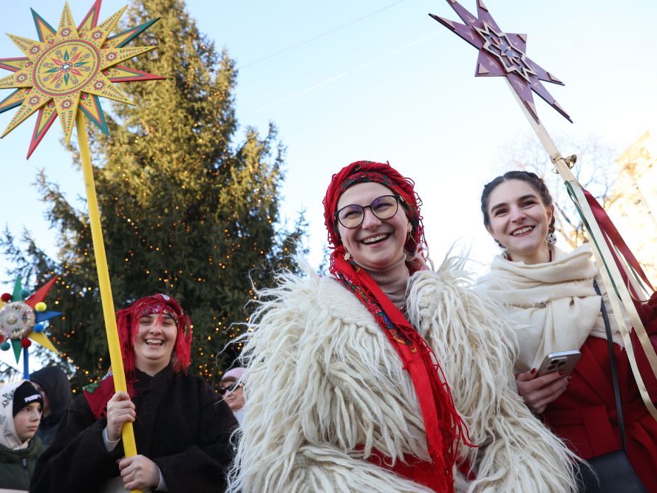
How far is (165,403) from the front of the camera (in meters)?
2.78

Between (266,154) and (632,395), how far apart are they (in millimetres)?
8066

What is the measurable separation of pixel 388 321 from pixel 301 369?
365 millimetres

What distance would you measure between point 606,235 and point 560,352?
704 mm

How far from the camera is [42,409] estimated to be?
464cm

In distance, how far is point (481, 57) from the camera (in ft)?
8.39

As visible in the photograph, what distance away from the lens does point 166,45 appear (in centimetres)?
971

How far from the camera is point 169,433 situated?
8.77 ft

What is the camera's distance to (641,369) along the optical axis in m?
2.12

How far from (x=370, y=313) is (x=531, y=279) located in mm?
910

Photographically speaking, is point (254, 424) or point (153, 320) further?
point (153, 320)

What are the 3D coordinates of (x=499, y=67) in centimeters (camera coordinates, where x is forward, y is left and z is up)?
(261, -86, 89)

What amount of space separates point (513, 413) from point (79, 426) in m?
2.07

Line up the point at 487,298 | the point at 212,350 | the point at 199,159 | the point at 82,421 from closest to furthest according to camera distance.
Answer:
the point at 487,298 < the point at 82,421 < the point at 212,350 < the point at 199,159

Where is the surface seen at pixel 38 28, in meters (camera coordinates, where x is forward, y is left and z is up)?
(3.00, 1.67, 1.25)

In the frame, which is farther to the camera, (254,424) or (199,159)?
(199,159)

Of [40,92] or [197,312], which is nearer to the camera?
[40,92]

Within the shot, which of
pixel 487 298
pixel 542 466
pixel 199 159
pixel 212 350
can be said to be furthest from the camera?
pixel 199 159

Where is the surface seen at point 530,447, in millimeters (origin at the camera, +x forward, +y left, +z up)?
(1771, -683, -681)

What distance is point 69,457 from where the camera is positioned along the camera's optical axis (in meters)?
2.40

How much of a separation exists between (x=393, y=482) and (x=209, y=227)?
7260 mm

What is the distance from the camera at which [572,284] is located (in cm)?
237

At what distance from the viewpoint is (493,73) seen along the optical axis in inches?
101
